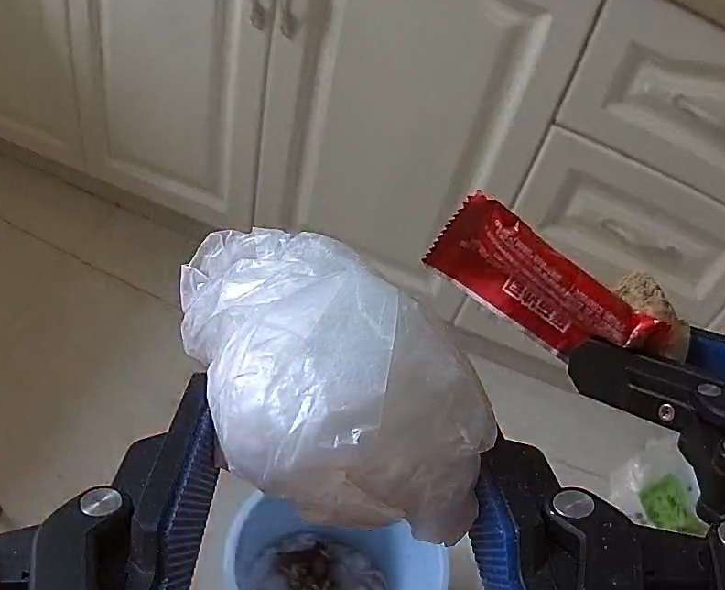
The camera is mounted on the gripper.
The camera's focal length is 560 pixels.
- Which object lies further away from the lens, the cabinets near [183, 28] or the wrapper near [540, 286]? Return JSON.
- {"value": "cabinets"}
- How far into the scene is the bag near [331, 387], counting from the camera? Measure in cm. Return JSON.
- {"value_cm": 8.9}
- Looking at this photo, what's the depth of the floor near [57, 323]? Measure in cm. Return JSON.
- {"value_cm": 96.6}
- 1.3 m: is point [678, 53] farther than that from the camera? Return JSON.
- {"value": false}
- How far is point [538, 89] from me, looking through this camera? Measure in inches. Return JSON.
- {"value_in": 27.3}
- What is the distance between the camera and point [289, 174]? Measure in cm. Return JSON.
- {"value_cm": 93.8}
